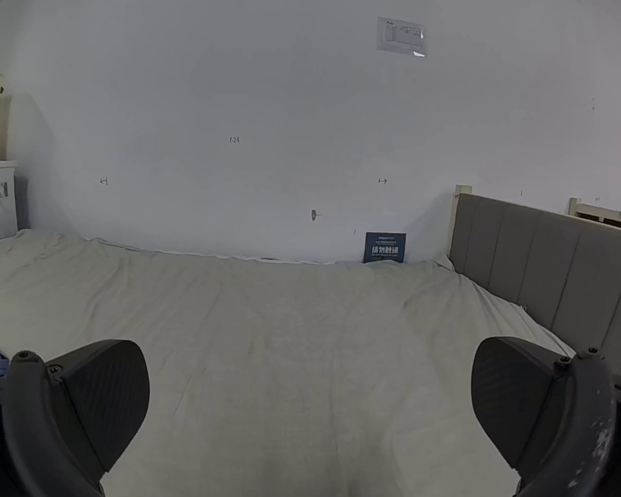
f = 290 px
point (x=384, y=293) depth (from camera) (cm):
85.4
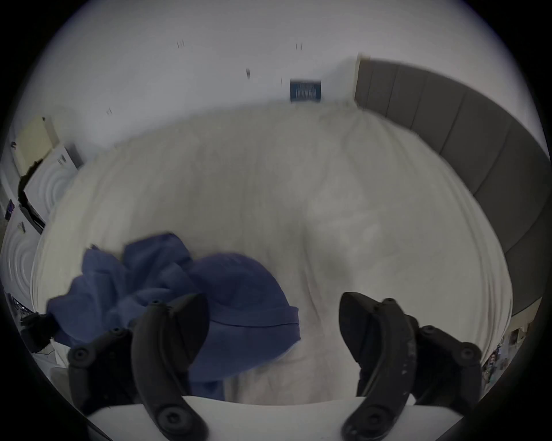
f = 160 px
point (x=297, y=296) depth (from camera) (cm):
15.9
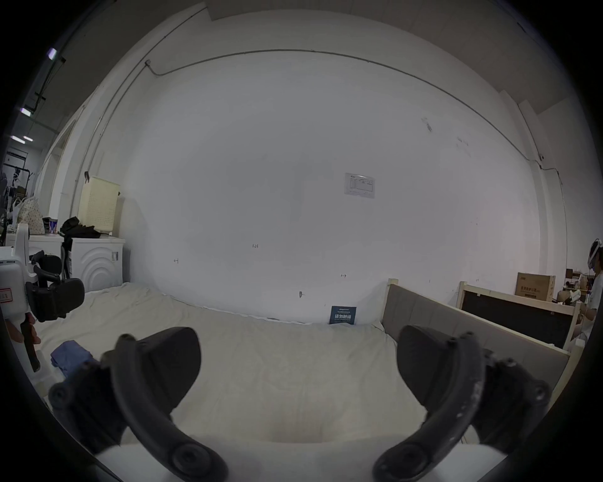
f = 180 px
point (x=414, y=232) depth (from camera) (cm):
118.3
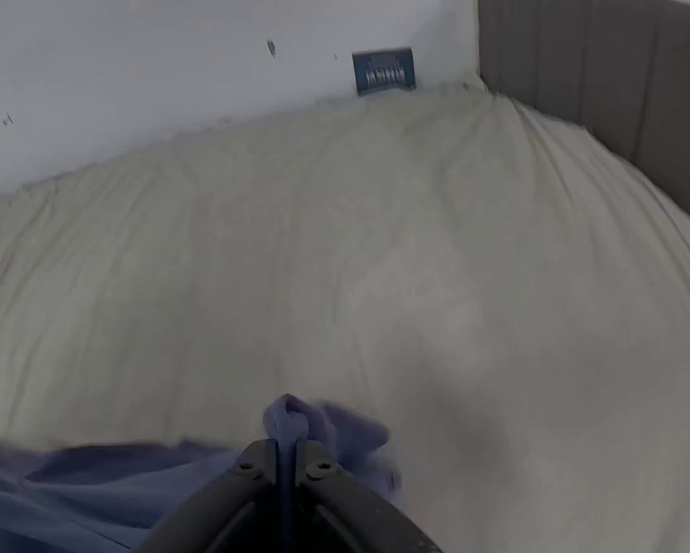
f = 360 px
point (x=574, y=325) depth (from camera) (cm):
28.8
